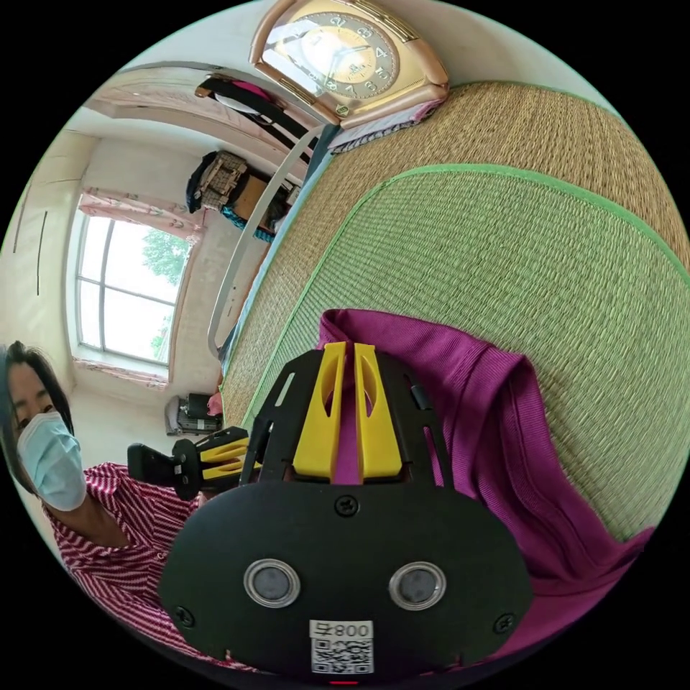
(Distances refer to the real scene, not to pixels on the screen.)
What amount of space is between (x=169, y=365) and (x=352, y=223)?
341.3 cm

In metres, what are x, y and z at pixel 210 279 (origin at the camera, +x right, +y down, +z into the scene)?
(-1.582, -0.844, 2.021)

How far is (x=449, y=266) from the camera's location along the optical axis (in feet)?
0.455

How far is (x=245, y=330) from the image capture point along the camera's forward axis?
53.6 cm

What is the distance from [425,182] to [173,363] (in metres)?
3.489

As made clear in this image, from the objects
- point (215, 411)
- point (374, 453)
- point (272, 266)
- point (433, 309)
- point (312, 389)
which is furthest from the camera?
point (215, 411)

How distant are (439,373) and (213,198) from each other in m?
1.826

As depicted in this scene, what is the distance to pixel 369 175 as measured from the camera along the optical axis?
0.799 feet

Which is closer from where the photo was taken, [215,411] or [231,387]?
[231,387]

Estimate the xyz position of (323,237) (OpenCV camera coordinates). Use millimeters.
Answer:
(-32, -188, 305)

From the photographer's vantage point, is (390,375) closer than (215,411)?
Yes

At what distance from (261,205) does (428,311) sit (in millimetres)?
572

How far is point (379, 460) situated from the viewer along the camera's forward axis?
62 millimetres

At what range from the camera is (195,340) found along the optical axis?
2.404 meters

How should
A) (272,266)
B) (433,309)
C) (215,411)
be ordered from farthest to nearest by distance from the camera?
(215,411) > (272,266) > (433,309)

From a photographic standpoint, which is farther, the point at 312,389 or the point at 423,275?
the point at 423,275

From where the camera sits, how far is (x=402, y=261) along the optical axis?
0.176 m

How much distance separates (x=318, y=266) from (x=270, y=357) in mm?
185

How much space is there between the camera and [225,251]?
1.903m

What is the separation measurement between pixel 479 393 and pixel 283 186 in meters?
1.856

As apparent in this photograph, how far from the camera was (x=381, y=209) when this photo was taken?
212 mm

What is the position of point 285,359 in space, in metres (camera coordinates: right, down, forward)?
(-0.091, 0.013, 0.315)

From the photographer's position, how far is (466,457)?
97 mm
